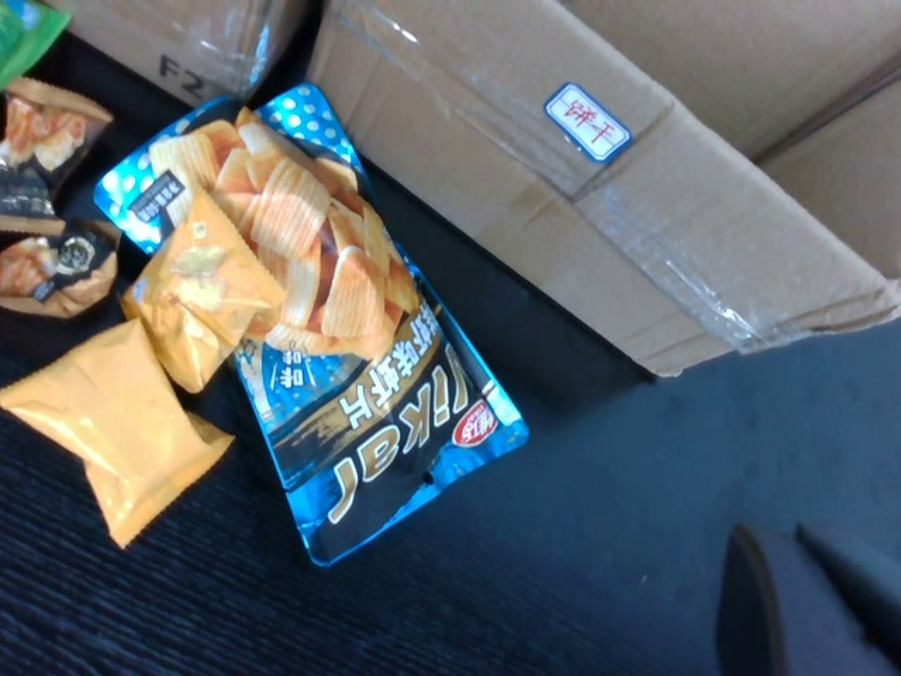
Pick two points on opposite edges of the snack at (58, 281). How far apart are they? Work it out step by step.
Actual size ~ 4.7 cm
Opposite edges: (58, 317), (59, 221)
Size in the image = sqrt((59 - 58)**2 + (317 - 221)**2) = 96 px
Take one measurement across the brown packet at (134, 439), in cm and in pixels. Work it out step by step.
Actual size ~ 8.4 cm
Opposite edges: (64, 357), (179, 493)
Size in the image = sqrt((179 - 64)**2 + (493 - 357)**2) = 178 px
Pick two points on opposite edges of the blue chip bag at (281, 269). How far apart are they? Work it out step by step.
Actual size ~ 22.7 cm
Opposite edges: (187, 116), (425, 502)
Size in the image = sqrt((425 - 187)**2 + (502 - 116)**2) = 453 px
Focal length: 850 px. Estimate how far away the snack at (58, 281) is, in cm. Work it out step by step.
Distance = focal length * actual size / size in the image = 850 * 4.7 / 96 = 41.6 cm
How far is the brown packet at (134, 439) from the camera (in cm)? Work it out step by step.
Distance = focal length * actual size / size in the image = 850 * 8.4 / 178 = 40.1 cm
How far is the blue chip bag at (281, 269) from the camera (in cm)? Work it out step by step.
Distance = focal length * actual size / size in the image = 850 * 22.7 / 453 = 42.6 cm
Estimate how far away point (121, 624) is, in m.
0.401
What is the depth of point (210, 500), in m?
0.430
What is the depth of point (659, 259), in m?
0.427
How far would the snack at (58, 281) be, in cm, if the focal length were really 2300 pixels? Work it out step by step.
Distance = focal length * actual size / size in the image = 2300 * 4.7 / 96 = 112.6 cm
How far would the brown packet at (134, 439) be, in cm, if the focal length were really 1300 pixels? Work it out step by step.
Distance = focal length * actual size / size in the image = 1300 * 8.4 / 178 = 61.3 cm
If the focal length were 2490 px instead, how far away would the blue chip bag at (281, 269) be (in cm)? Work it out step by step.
Distance = focal length * actual size / size in the image = 2490 * 22.7 / 453 = 124.8 cm
